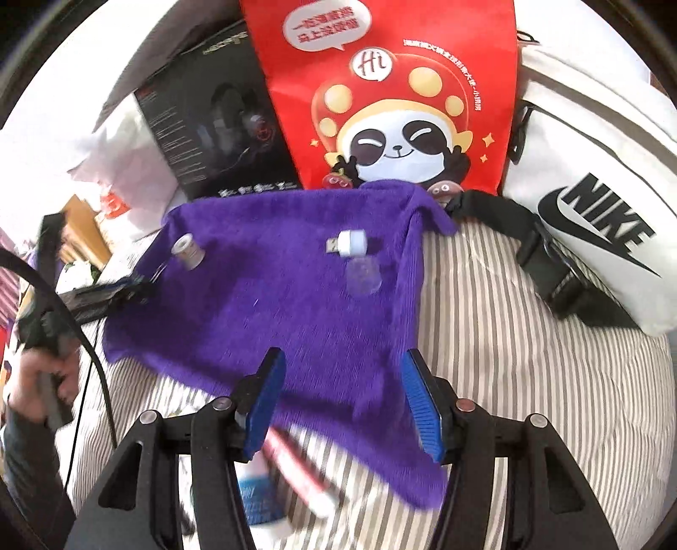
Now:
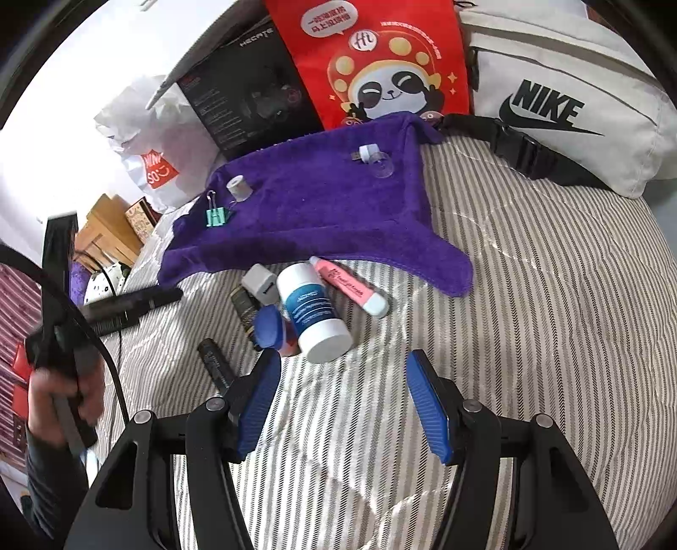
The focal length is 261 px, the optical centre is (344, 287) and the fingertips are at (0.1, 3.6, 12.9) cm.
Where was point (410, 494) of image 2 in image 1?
out of view
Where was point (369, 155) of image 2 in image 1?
[350, 251]
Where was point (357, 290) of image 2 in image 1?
[303, 481]
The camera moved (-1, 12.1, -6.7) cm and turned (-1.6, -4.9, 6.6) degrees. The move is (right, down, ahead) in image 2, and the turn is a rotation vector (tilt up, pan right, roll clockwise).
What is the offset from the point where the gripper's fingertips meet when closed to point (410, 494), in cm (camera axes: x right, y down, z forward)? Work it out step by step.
Same point in image 1: out of view, so can't triangulate
Depth by eye ≈ 12.1 cm
Right of the camera ≈ 4.2 cm
Down from the camera ≈ 13.0 cm
Offset = (right, down, depth) - fingertips = (4.2, 13.0, 12.1) - (0.1, 3.6, 12.9) = (4.1, 9.4, -0.8) cm
Would the fingertips close on that exact spot? no
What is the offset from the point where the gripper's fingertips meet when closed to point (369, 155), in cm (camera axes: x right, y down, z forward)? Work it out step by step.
Same point in image 1: (350, 251)
Lens distortion: too large to triangulate
Depth by eye ≈ 28.3 cm
Right of the camera ≈ 3.1 cm
Down from the camera ≈ -15.9 cm
Offset = (right, down, depth) - fingertips = (3.1, -15.9, 28.3) - (0.1, 3.6, 12.9) = (3.0, -19.5, 15.4) cm
Would the fingertips close on that exact spot? no
